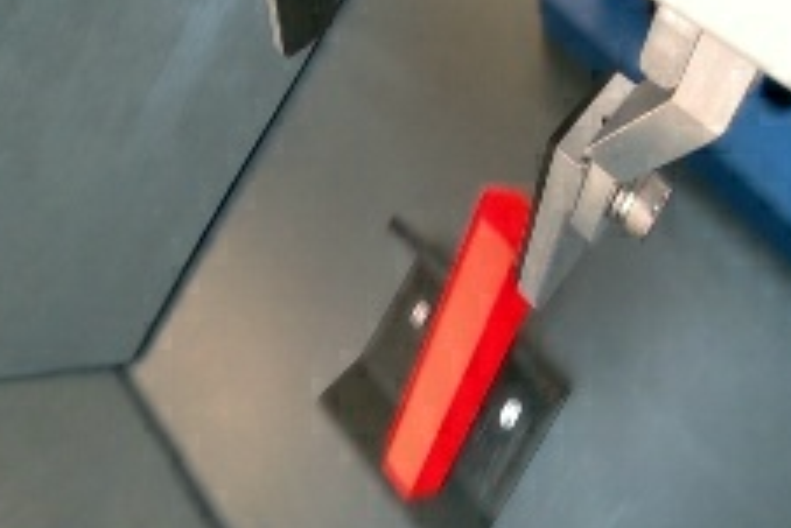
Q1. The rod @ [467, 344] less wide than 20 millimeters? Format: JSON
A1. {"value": false}

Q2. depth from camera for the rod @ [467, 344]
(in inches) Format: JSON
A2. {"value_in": 10.7}

